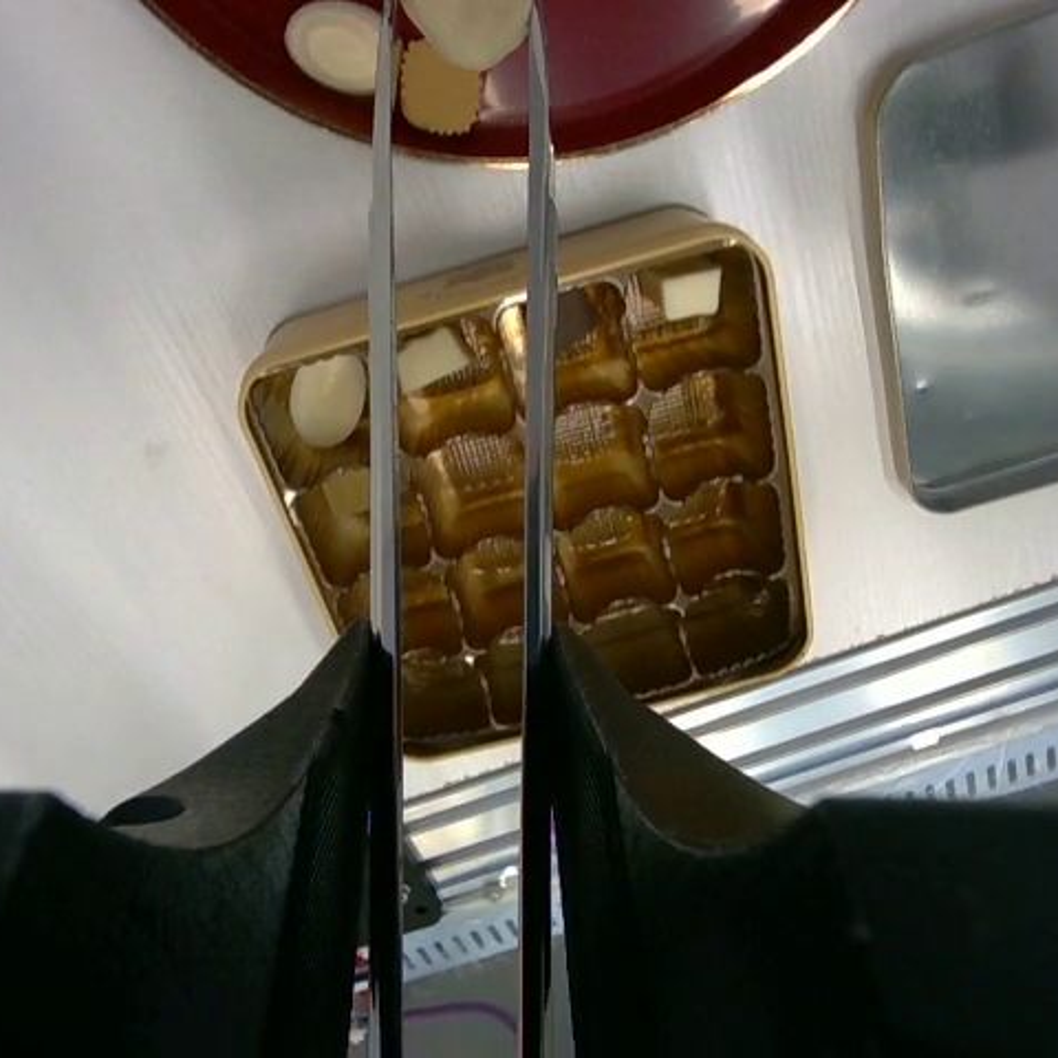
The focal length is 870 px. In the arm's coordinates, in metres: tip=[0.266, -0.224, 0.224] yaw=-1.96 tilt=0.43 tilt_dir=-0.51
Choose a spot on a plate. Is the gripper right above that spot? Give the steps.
Plate: pixel (638, 67)
Where the gripper would land: (438, 368)
Gap right in the picture ≈ 0.070 m
Gap up in the picture ≈ 0.097 m
Picture right, in the arm's axes = (cos(yaw), sin(yaw)) = (cos(-1.96), sin(-1.96)) = (-0.379, -0.925)
Picture up, in the arm's axes = (-sin(yaw), cos(yaw)) = (0.925, -0.379)
Move = gap right × picture right + gap up × picture up = 0.070 × (-0.379, -0.925) + 0.097 × (0.925, -0.379) = (0.063, -0.102) m
Target = tip + move = (0.266, -0.224) + (0.063, -0.102) = (0.329, -0.326) m
Length of the move = √(0.063² + (-0.102)²) = 0.120 m
Lined up (within 0.02 m)? 0.120 ≥ 0.02, so no
